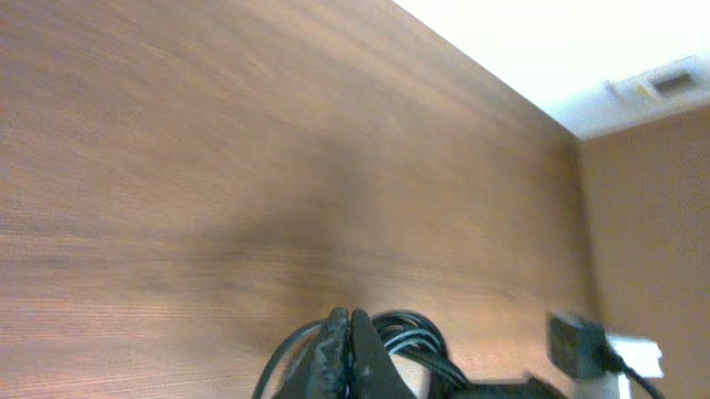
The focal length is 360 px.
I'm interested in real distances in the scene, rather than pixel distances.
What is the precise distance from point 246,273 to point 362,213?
0.488 feet

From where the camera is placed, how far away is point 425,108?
0.52 meters

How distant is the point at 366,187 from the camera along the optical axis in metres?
0.42

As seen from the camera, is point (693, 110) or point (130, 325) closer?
point (130, 325)

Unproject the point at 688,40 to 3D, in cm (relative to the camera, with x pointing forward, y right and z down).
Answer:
(58.9, 54.9, -26.3)

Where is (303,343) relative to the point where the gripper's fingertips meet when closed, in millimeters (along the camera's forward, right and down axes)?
(231, -46, 96)

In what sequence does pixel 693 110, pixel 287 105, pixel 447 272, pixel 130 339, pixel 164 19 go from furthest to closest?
pixel 693 110 > pixel 447 272 > pixel 287 105 > pixel 164 19 > pixel 130 339

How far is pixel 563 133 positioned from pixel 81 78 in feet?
3.07

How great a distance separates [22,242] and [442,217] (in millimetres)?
430

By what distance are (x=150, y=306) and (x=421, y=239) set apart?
310 mm

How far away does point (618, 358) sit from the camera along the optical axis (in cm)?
25.9

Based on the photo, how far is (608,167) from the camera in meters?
0.89

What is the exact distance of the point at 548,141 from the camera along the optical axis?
2.624ft

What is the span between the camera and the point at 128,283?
0.25 m

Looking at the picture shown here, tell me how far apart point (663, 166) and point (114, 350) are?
41.01 inches

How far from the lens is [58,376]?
0.22m

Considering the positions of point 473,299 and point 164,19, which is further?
point 473,299

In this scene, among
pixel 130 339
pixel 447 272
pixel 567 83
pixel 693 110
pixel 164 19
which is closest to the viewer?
pixel 130 339

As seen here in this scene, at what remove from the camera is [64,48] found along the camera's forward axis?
25.6 centimetres

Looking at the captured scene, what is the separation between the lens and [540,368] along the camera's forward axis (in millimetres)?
599

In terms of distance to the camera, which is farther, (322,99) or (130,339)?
(322,99)

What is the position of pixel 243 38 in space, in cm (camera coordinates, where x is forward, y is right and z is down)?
(35.1, -11.0, -15.9)

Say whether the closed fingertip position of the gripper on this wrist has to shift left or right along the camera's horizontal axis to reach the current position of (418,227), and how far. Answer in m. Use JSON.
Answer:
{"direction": "right", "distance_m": 0.082}

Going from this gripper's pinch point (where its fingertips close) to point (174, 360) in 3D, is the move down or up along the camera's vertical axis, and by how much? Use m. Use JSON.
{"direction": "down", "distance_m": 0.085}

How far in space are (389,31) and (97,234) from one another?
42.8cm

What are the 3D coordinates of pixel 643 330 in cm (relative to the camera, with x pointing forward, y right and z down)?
(77.9, 63.1, 28.6)

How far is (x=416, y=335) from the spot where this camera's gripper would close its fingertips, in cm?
20.4
